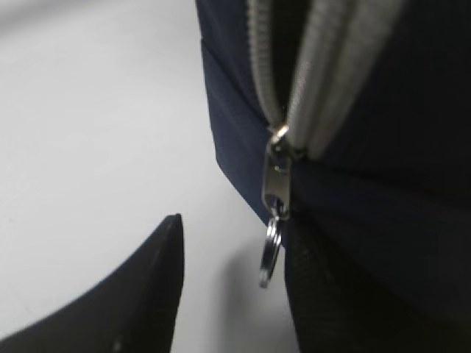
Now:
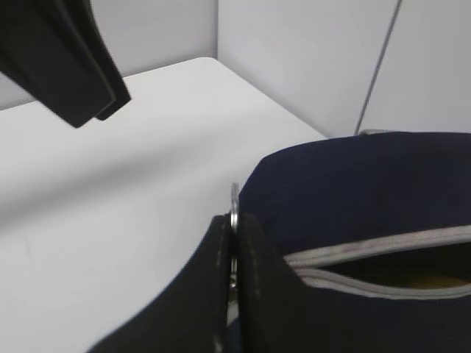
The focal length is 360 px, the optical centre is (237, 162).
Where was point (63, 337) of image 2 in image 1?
[31, 153]
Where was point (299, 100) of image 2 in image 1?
out of view
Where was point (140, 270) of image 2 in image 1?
[135, 73]
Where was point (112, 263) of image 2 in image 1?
[95, 71]
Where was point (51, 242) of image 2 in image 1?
[10, 61]
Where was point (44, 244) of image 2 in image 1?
[2, 65]
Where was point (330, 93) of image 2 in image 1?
out of view
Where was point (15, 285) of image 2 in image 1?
out of view
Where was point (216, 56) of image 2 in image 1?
out of view
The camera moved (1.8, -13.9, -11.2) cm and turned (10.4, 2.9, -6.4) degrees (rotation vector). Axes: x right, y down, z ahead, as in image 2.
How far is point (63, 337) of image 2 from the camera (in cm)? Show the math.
Same point in image 1: (31, 153)
Lens distortion: small
With the camera's turn undone = (31, 153) rotated by (-10.4, -2.9, 6.4) degrees = (3, 194)
Disparity in y = 194 - 337 = -143 px
Pixels from centre = 194 - 162 = 32 px
Depth = (focal length * move down - pixels from centre * move ahead) / disparity = (360 * (-13.9) - 32 * (-11.2)) / (-143) = (-5004 - (-358.4)) / (-143) = -4645.6 / (-143) = 32.5 cm
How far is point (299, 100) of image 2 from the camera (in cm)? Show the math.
Same point in image 1: out of view, so can't triangulate
Depth ~ 60.5 cm
